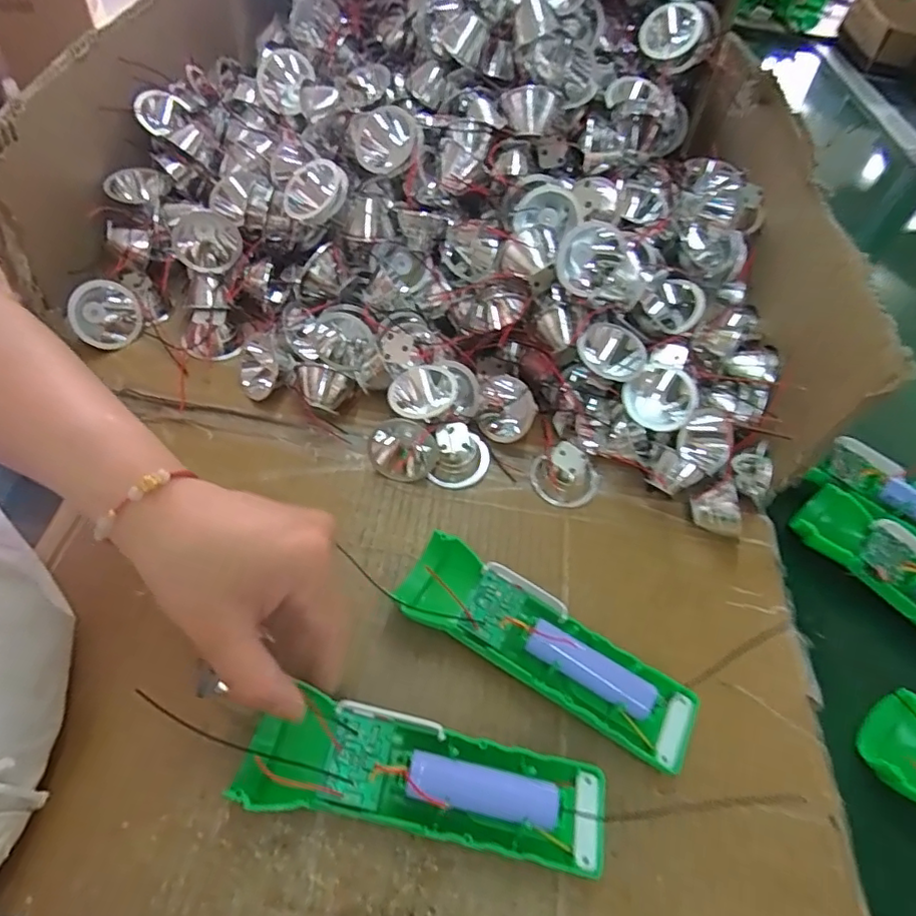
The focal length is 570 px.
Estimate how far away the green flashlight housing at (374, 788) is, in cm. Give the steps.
Opposite edges: (249, 745), (603, 815)
Real size: about 16.1 cm
Size in pixels = sqrt((603 - 249)^2 + (815 - 745)^2) = 361 px
Distance from the camera = focal length * real size / size in pixels = 570 * 16.1 / 361 = 25.4 cm
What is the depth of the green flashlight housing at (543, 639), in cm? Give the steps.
Opposite edges: (414, 567), (691, 735)
Real size: about 16.7 cm
Size in pixels = sqrt((691 - 414)^2 + (735 - 567)^2) = 324 px
Distance from the camera = focal length * real size / size in pixels = 570 * 16.7 / 324 = 29.4 cm
